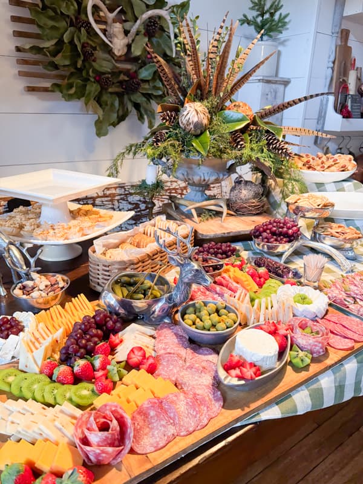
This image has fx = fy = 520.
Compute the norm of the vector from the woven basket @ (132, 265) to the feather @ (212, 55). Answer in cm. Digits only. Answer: 83.4
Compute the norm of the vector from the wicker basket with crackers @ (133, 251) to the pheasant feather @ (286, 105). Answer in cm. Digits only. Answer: 83.4
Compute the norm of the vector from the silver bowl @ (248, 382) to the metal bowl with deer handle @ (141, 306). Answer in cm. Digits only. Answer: 33.5
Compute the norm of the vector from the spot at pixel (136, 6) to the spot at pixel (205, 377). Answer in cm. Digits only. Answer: 208.1
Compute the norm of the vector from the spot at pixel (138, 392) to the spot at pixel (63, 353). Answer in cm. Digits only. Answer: 20.6
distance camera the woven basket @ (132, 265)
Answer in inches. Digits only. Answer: 56.8
